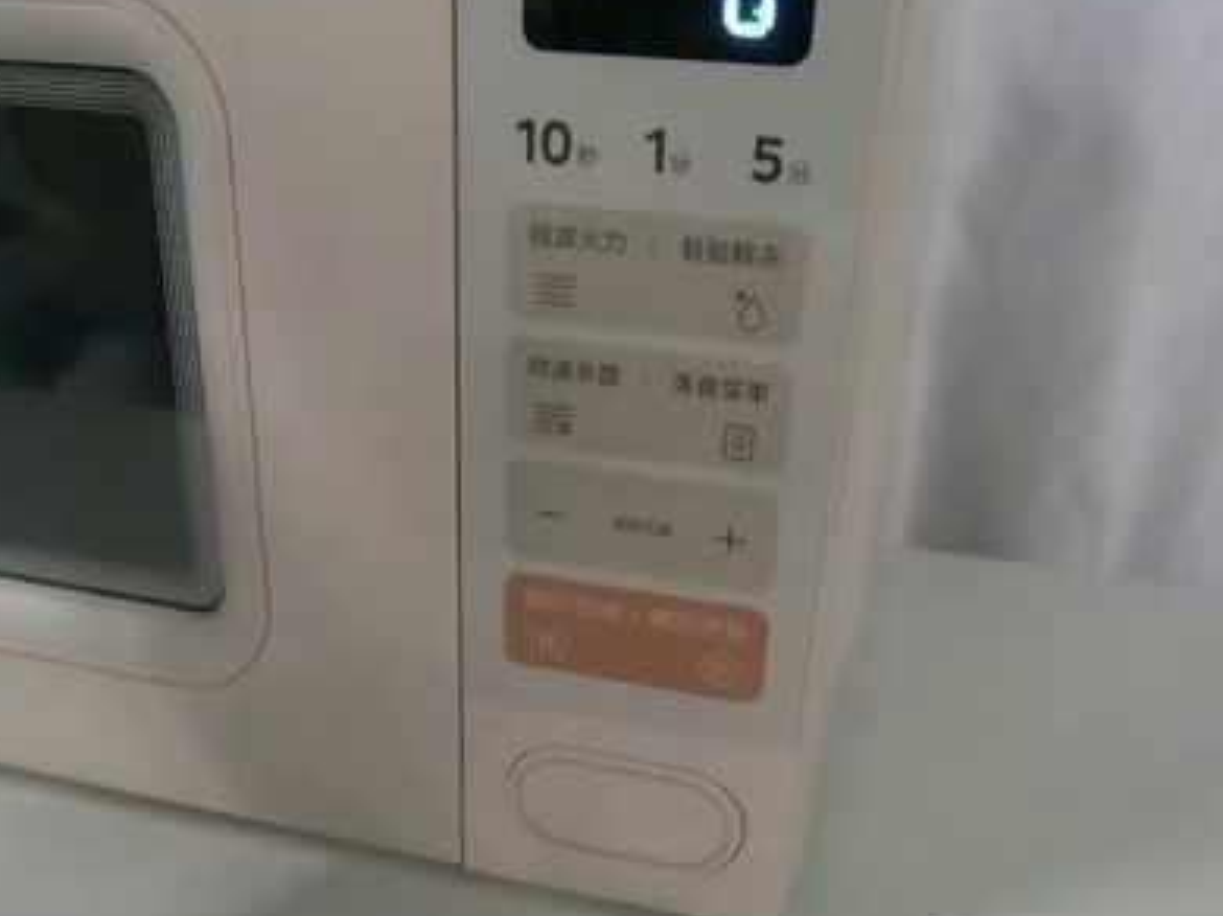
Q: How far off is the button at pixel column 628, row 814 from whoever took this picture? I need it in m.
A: Somewhere near 0.291 metres.
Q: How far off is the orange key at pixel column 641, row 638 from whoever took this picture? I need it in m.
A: Approximately 0.270 metres.
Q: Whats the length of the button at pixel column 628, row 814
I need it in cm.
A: It's 5.7 centimetres long.
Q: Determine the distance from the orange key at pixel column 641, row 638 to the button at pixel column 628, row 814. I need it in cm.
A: Best guess: 4.7 centimetres.
